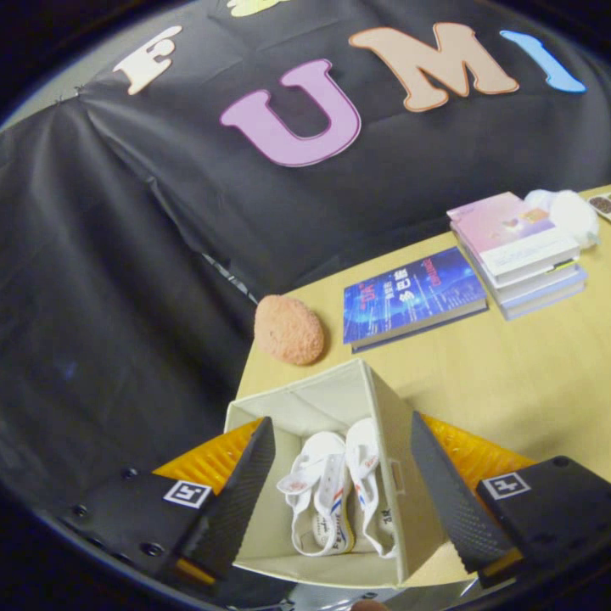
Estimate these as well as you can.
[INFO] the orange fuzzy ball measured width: 15.4 centimetres
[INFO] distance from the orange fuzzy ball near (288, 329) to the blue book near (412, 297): 24.1 centimetres
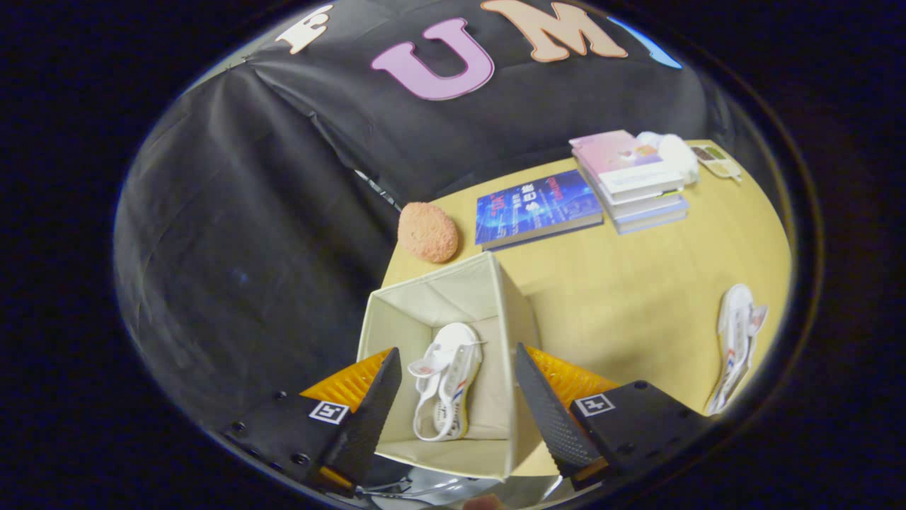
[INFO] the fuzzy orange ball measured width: 15.0 centimetres
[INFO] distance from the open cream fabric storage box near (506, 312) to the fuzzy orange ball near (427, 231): 33.9 centimetres
